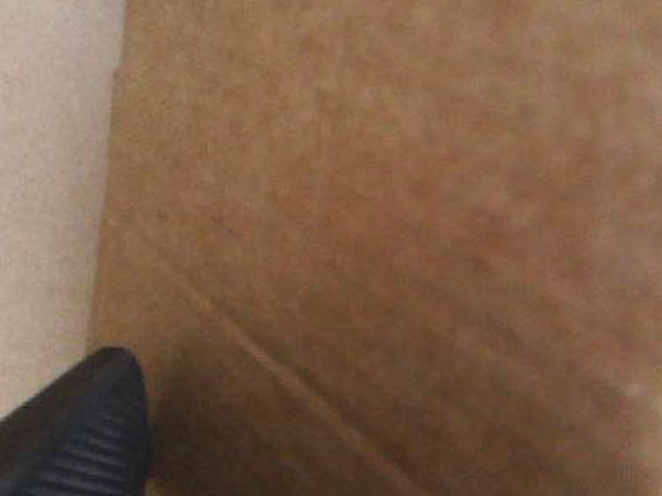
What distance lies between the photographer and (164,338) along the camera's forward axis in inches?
5.33

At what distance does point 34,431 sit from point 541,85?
0.212ft

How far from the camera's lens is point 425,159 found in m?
0.082

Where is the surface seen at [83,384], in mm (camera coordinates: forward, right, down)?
(108, -29, 16)

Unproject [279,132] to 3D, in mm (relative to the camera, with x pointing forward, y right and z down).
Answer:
(104, -6, -14)

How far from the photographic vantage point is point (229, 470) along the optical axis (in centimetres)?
11.8

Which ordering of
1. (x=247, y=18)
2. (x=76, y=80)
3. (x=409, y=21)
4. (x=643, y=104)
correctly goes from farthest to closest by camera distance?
1. (x=76, y=80)
2. (x=247, y=18)
3. (x=409, y=21)
4. (x=643, y=104)

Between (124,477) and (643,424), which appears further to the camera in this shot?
(124,477)

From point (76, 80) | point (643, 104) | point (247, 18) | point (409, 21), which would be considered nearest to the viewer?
point (643, 104)

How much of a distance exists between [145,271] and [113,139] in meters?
0.028

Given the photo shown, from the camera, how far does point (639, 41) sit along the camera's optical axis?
0.203 feet

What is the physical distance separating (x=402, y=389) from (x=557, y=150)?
3.0 centimetres

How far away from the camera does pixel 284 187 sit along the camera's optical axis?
0.104 metres

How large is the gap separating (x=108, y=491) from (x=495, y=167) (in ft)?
0.216

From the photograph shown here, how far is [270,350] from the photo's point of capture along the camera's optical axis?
108 mm

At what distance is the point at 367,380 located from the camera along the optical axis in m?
0.092

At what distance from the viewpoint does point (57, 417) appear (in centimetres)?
10.0

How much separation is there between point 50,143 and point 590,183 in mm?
122

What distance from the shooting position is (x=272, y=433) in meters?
0.108

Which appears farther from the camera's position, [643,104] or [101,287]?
[101,287]

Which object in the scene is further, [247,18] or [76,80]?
[76,80]

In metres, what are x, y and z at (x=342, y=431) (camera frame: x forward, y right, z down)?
(0.096, 0.001, 0.020)

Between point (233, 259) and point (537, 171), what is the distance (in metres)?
0.054
